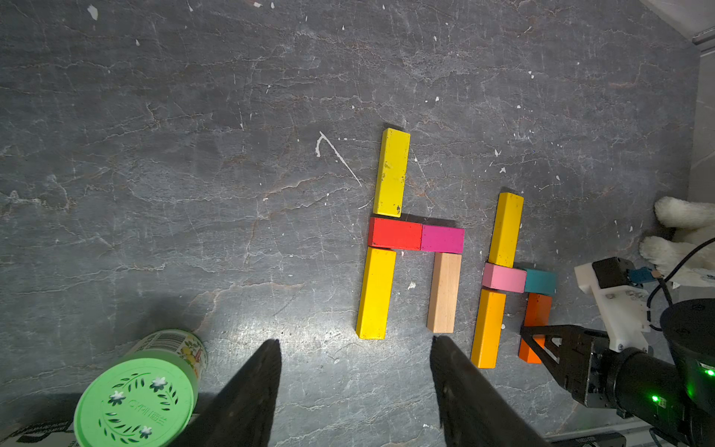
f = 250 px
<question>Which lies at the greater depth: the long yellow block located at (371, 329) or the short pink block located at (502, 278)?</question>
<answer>The short pink block</answer>
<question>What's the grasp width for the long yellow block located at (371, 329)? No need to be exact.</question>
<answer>3 cm</answer>
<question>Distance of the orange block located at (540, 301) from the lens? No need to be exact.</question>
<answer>35 cm</answer>
